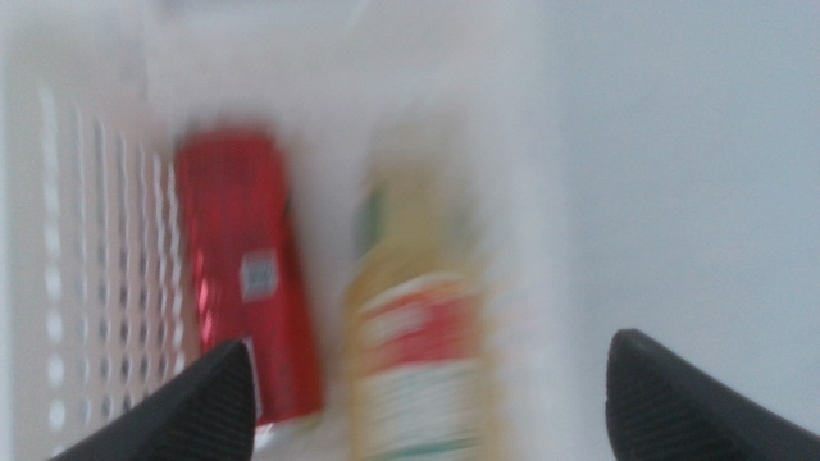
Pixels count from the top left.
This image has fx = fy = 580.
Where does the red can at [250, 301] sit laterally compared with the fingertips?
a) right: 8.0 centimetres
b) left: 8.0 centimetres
b) left: 8.0 centimetres
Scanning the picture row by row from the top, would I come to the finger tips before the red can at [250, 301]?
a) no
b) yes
a) no
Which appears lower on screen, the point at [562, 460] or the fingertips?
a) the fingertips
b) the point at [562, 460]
b) the point at [562, 460]
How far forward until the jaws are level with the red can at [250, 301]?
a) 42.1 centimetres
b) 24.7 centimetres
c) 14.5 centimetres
c) 14.5 centimetres
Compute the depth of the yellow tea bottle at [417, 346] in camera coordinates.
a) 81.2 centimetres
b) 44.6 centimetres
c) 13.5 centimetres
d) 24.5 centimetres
d) 24.5 centimetres
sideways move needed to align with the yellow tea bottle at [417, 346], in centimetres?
Left: 0.2 centimetres
